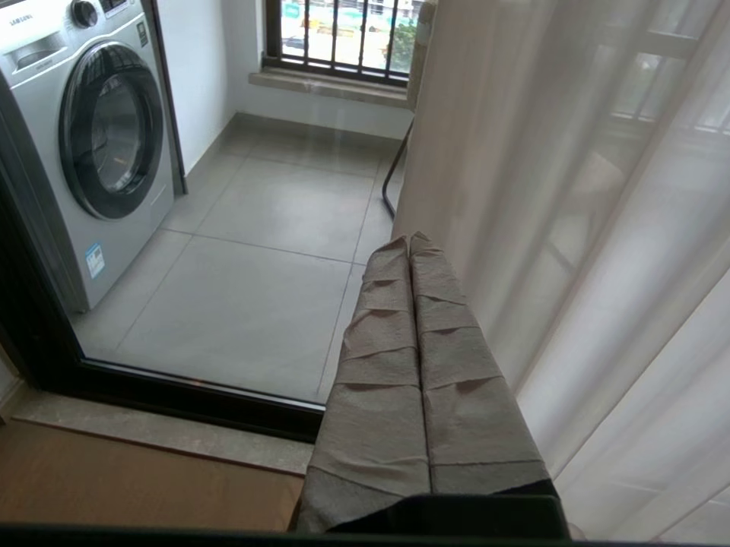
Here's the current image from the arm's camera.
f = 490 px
Question: Which of pixel (357, 137) or pixel (109, 516) is the shorter distance from the camera?
Answer: Pixel (109, 516)

Question: So how far away from us is the wood floor at (68, 487) in this picture? In mm, please.
Answer: ~1080mm

Question: Would you say pixel (233, 133) lies more than 3000mm from where the camera is? Reply YES or NO.
Answer: NO

Question: Using depth, how far is pixel (109, 516) from the wood floor at (68, 487)? In mm, please.
Answer: ~136mm

Question: What's the depth of pixel (78, 394) in this frame? In mm, please.
Answer: ~1224mm

